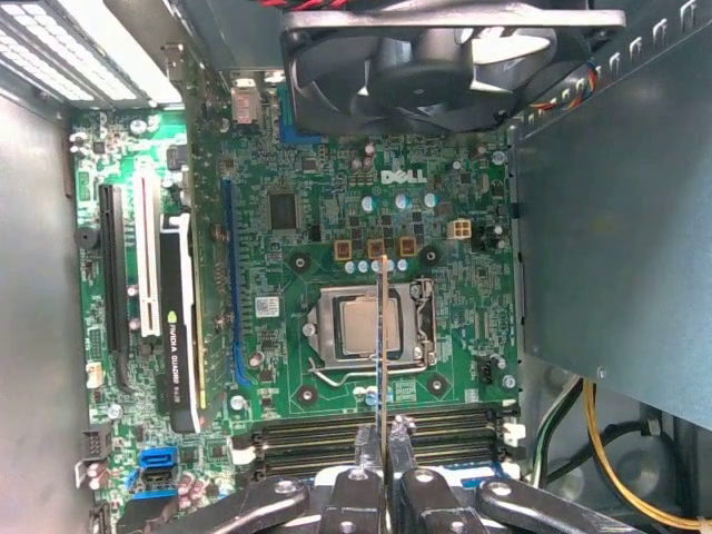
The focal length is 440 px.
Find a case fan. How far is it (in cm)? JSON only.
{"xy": [445, 57], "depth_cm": 13.9}
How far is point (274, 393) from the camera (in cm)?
24.9
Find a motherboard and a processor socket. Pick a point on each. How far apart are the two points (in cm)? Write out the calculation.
Motherboard: pixel (279, 223), depth ≈ 24.8 cm
Processor socket: pixel (367, 327), depth ≈ 24.7 cm
Gap in the image plane ≈ 7.7 cm
Depth gap = 24.8 - 24.7 = 0.1 cm
Total distance = sqrt(gap in the image plane^2 + depth gap^2) = sqrt(7.7^2 + 0.1^2) = 7.7 cm
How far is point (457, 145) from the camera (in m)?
0.257
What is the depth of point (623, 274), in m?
0.179
